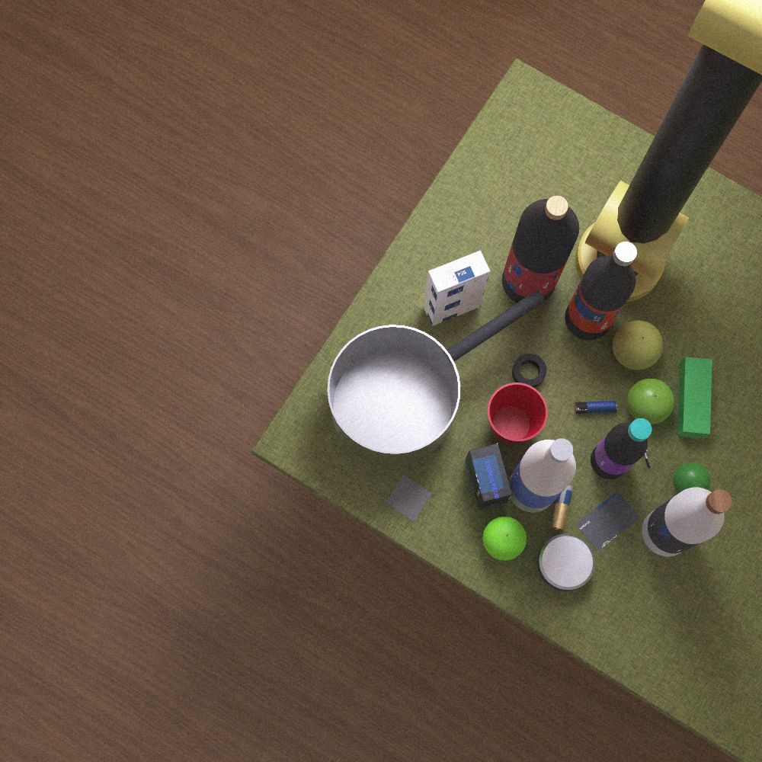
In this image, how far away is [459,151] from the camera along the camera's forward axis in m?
2.07

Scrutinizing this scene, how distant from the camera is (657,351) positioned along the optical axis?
1.92 meters

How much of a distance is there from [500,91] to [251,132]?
829 mm

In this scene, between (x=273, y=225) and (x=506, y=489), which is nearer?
(x=506, y=489)

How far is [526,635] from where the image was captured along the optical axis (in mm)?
2480

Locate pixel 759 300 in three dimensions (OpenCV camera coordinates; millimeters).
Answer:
(618, -131, 2004)

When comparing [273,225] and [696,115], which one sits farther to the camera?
[273,225]

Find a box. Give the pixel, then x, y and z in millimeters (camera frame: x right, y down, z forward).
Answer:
[456, 288], at (113, -139, 1842)

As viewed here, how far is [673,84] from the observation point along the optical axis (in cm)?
280.1

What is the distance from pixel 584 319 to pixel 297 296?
0.91 meters

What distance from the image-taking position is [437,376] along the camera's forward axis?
6.431ft

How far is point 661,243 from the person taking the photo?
1.82 m

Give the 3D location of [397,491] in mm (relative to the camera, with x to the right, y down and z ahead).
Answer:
(26, 172, 1914)

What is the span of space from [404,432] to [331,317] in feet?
2.49

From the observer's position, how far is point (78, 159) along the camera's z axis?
2736mm

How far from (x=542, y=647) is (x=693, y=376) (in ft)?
2.58

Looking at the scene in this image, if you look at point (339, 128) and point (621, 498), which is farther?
point (339, 128)

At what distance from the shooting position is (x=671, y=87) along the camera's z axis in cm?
279.9
